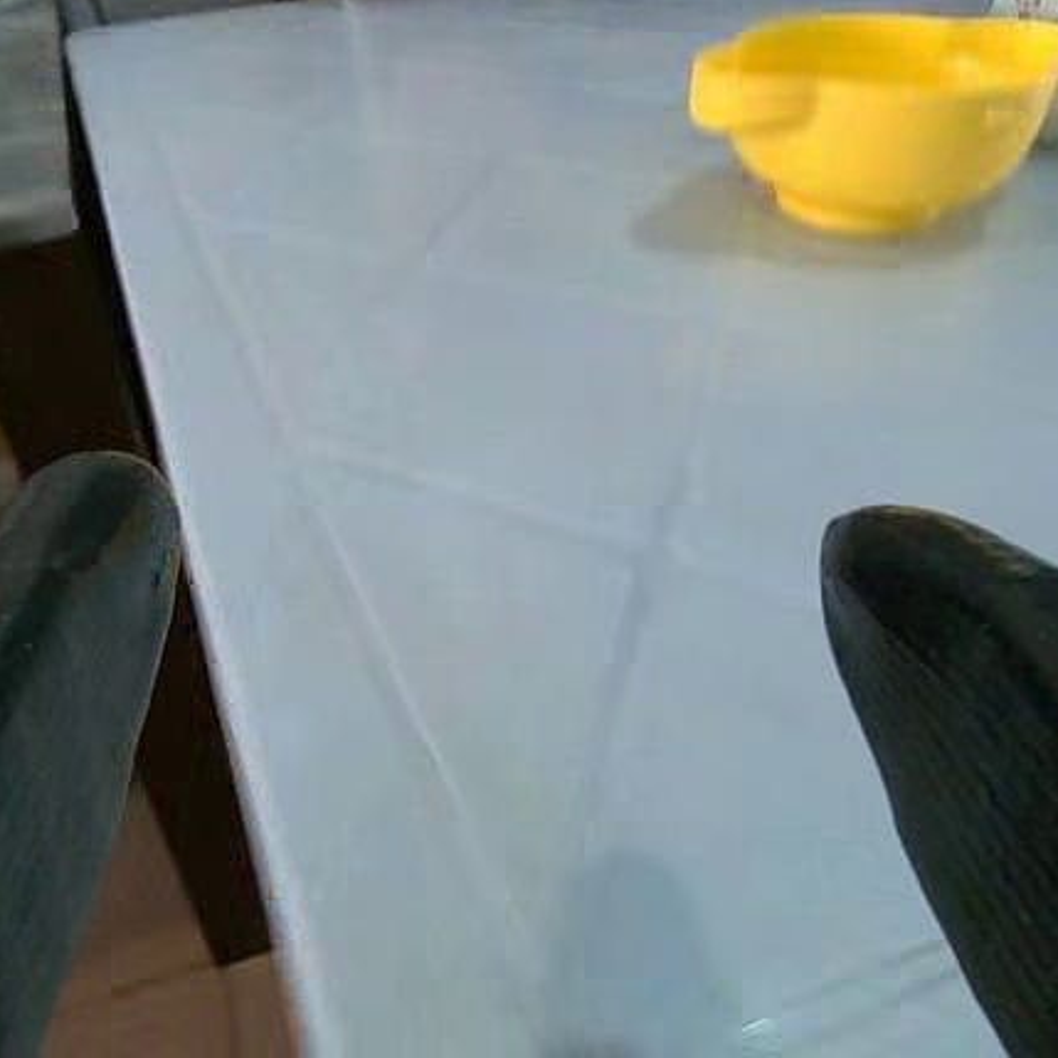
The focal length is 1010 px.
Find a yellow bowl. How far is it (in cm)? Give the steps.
Pixel: (879, 122)
Edge pixels: (699, 124), (1041, 124)
Apparent span = 1041 - 699 = 342 px
True span: about 10.5 cm
Distance from the camera = focal length * true span / apparent span = 1010 * 10.5 / 342 = 31.0 cm
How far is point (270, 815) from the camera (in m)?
0.169
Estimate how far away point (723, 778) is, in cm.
17.1
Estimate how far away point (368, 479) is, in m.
0.247
